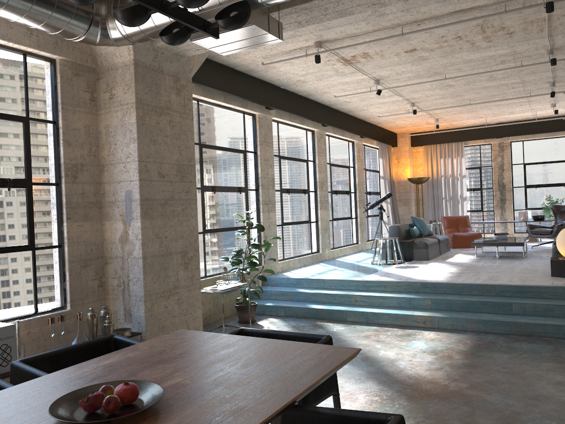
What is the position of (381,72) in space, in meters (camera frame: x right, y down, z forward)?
(1.58, -2.22, 7.81)

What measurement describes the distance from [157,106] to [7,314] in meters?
2.52

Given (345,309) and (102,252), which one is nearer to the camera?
(102,252)

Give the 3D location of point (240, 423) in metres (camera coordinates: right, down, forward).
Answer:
(-0.15, 0.77, 1.78)

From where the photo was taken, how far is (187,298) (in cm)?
562

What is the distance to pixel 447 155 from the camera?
46.0 feet

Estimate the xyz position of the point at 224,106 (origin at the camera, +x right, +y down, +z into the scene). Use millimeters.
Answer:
(-883, -1594, 7421)

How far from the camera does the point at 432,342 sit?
17.8 feet

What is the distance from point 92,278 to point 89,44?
237cm

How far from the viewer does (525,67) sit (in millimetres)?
7493

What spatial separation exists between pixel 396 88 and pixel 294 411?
7809 millimetres

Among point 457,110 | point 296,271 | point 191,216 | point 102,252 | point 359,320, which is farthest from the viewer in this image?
point 457,110

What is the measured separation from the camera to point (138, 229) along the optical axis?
5.06 m

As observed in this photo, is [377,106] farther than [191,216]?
Yes

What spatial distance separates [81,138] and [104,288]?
5.31ft

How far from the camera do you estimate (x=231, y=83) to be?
7.16 metres

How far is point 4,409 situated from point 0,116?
329 cm

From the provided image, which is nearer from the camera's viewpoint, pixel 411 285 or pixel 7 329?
pixel 7 329

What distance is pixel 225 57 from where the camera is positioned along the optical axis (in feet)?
22.1

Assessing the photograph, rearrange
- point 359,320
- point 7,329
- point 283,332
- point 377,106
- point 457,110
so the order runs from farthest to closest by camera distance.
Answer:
point 457,110 → point 377,106 → point 359,320 → point 7,329 → point 283,332

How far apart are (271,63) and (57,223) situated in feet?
11.7

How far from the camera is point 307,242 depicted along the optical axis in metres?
9.73

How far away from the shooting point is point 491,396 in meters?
3.83
